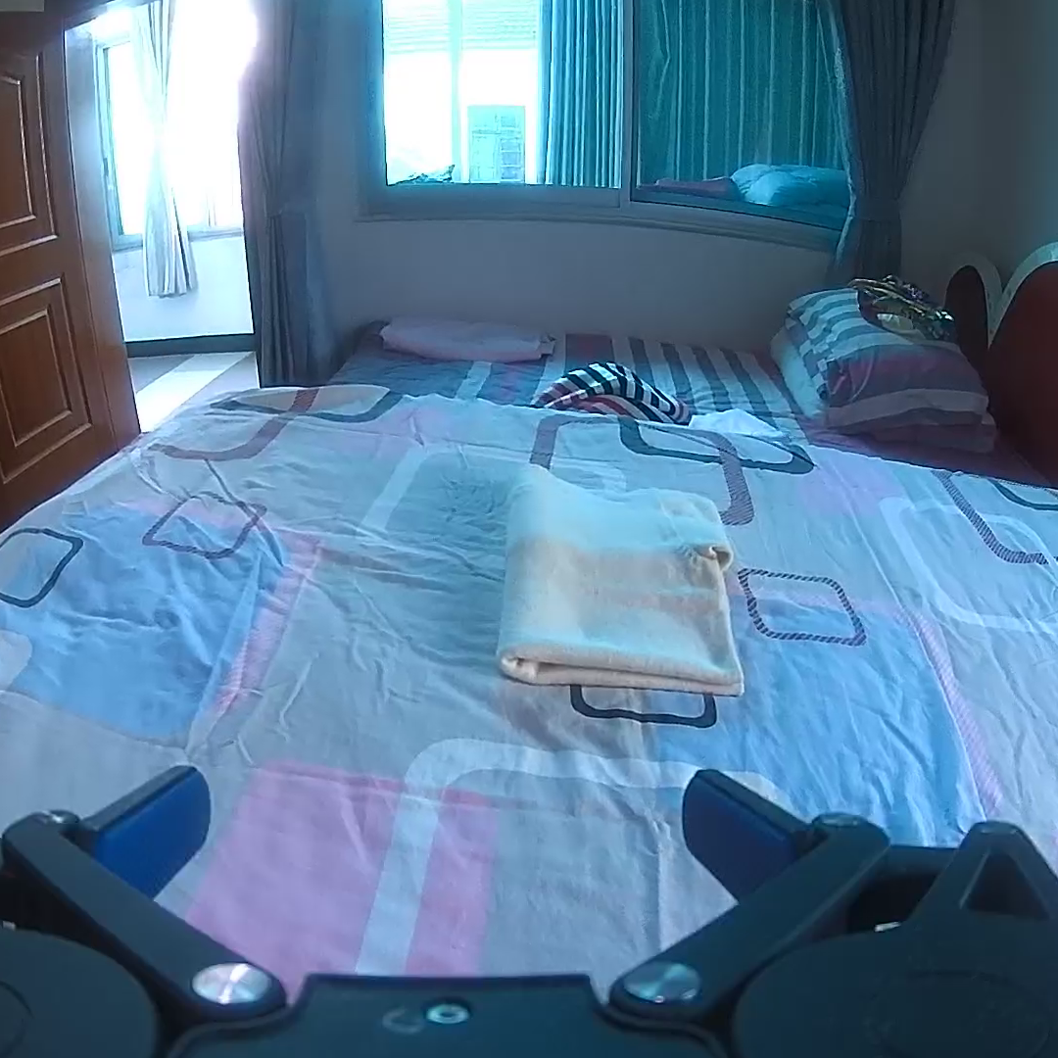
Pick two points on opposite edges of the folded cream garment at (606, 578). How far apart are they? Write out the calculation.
True size ~ 17.9 cm
Endpoints: (504, 572), (724, 585)
Size in pixels = sqrt((724 - 504)**2 + (585 - 572)**2) = 220 px
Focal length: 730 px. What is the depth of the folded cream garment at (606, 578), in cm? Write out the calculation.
Depth = focal length * true size / size in pixels = 730 * 17.9 / 220 = 59.4 cm
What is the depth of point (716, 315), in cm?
214.5
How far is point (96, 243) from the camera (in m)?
2.404
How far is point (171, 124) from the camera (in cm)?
330.3
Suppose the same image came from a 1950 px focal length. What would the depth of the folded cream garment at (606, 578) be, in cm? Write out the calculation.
Depth = focal length * true size / size in pixels = 1950 * 17.9 / 220 = 158.7 cm
